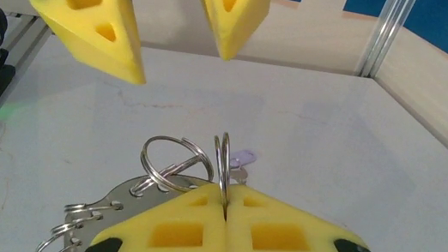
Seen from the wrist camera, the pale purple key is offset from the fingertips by 0.9 in to the right.
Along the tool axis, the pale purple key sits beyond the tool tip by 11.1 in.
